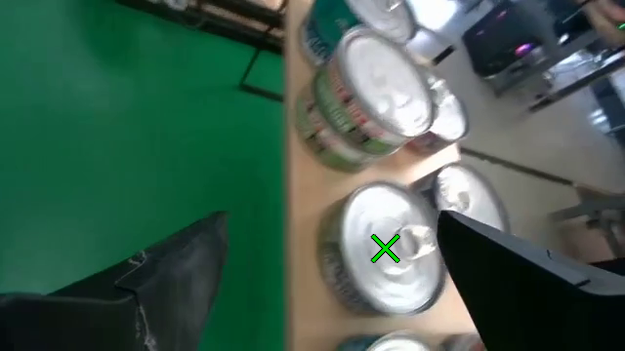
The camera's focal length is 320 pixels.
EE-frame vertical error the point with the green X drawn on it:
Down: 2.2 inches
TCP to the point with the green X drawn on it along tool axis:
2.8 inches
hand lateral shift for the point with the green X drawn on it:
Right: 1.4 inches
